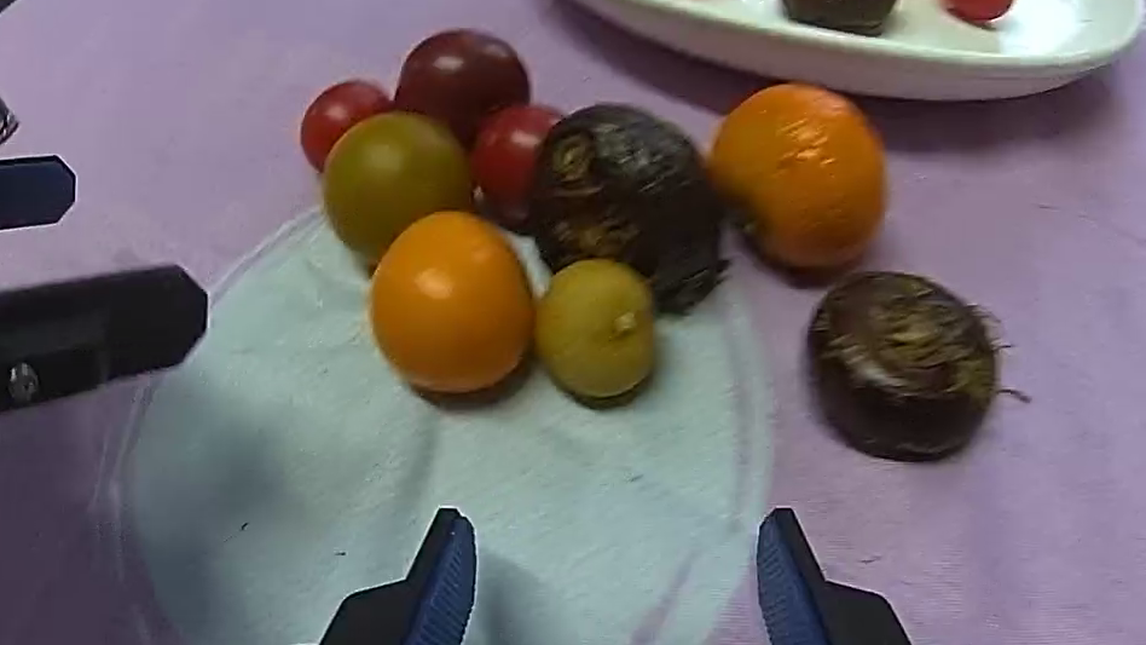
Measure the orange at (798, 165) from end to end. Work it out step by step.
Real size ≈ 4.3 cm
Edges: (753, 96), (858, 254)
Size in pixels = √((858 − 753)² + (254 − 96)²) = 190 px
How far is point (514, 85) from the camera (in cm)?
19.4
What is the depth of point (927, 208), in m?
0.191
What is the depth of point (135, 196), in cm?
21.6
